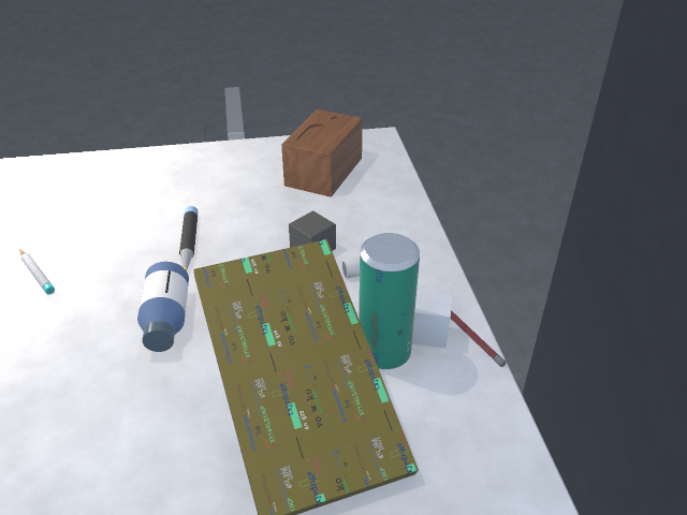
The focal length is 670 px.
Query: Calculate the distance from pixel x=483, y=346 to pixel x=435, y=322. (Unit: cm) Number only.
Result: 5.8
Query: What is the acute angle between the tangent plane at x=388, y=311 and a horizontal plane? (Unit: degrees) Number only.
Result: 90
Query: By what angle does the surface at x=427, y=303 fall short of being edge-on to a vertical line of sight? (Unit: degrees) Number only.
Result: 90
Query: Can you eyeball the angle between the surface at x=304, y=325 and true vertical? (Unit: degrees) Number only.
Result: 71
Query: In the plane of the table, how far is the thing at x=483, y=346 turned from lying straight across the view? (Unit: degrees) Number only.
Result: 59
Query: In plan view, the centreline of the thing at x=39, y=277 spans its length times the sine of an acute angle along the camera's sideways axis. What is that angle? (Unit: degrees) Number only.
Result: 40
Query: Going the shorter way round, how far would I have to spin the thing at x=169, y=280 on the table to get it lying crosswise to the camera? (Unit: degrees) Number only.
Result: 84
